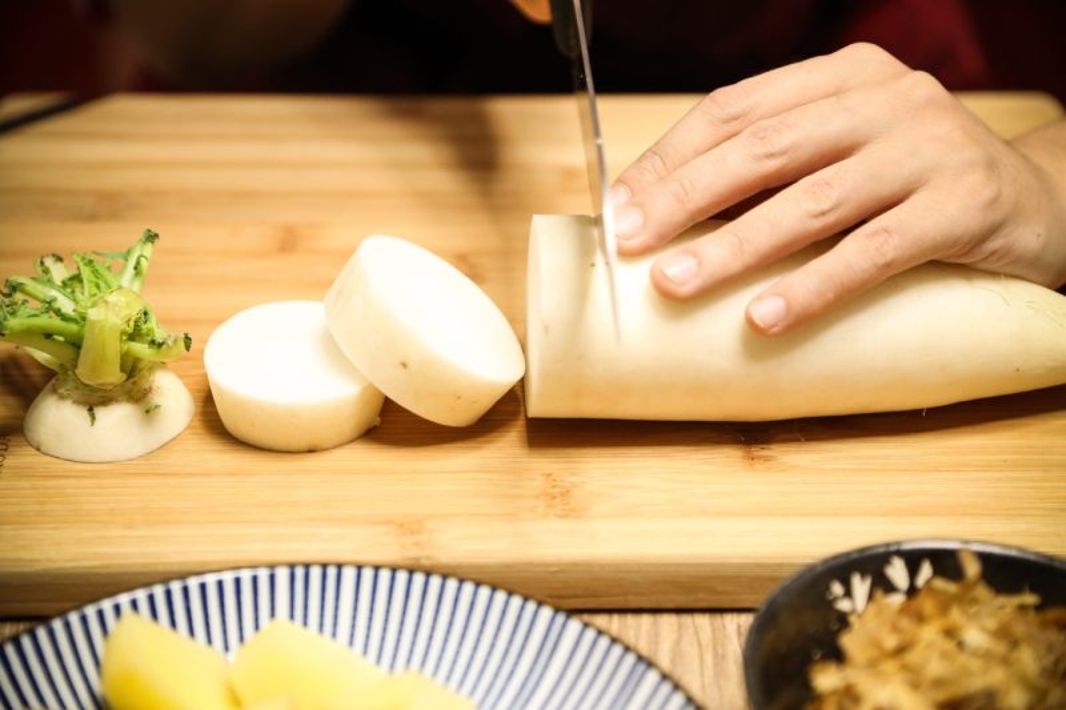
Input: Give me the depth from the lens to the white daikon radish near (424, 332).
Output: The white daikon radish near (424, 332) sits about 18.0 in away.
